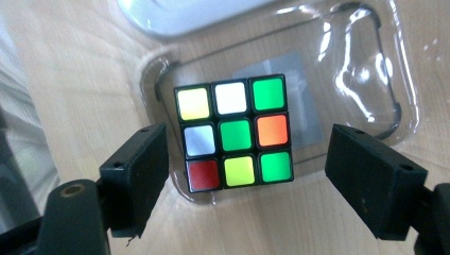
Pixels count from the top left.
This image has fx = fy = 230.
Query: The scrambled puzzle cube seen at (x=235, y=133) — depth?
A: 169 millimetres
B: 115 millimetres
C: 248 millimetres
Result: B
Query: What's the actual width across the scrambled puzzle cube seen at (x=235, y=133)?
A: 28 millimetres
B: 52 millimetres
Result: B
